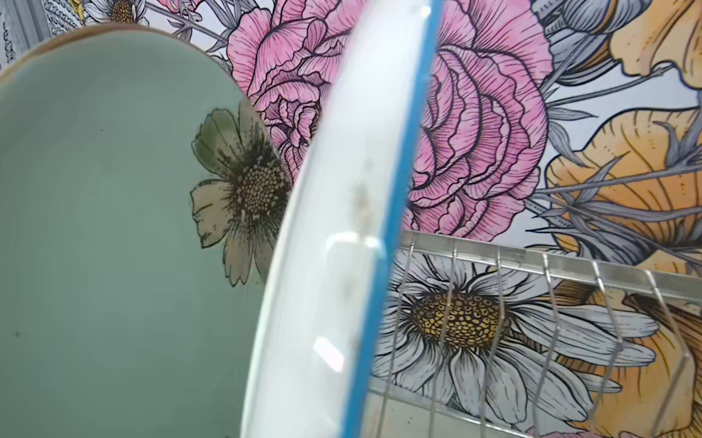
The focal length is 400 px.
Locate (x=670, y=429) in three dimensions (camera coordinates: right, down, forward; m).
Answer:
(0.317, 0.205, 0.487)

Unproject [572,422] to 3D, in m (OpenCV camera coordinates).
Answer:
(0.247, 0.223, 0.523)

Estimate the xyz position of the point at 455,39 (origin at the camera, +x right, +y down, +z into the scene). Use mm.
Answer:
(83, -145, 395)

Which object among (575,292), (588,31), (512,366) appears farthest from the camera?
(512,366)

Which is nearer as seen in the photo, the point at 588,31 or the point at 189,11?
the point at 588,31

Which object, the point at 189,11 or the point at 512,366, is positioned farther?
the point at 512,366

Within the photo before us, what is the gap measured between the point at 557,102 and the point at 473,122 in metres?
0.06

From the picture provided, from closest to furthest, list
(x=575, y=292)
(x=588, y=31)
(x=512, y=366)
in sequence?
(x=588, y=31), (x=575, y=292), (x=512, y=366)

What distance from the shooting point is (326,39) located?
1.396ft

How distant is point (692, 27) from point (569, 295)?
0.22 m

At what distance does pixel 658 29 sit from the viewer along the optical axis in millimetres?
358

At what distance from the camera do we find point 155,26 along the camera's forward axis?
47.7 centimetres

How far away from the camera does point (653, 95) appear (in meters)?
0.37

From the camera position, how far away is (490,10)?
37.9 centimetres

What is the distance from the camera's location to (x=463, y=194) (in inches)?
17.69

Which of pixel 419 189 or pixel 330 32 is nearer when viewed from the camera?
pixel 330 32

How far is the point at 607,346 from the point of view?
1.539 ft

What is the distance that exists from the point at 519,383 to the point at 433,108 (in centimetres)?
32.3

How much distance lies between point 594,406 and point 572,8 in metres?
0.38

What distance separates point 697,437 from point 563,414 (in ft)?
0.35

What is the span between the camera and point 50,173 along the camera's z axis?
86mm

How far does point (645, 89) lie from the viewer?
14.71 inches

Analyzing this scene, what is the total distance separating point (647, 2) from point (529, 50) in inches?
2.75
